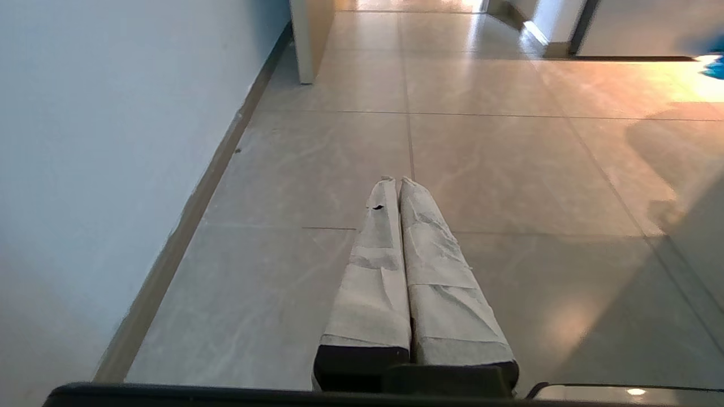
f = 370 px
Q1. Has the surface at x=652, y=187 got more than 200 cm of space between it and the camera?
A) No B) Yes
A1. A)

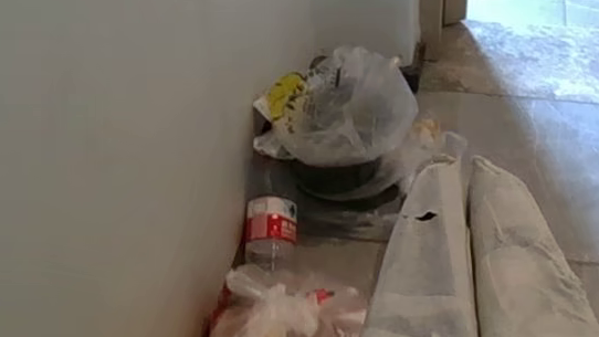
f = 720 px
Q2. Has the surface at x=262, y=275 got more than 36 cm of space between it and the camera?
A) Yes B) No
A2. A)

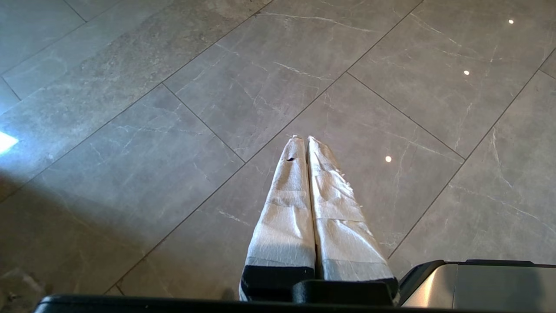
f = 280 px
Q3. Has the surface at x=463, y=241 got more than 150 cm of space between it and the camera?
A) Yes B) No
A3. B)

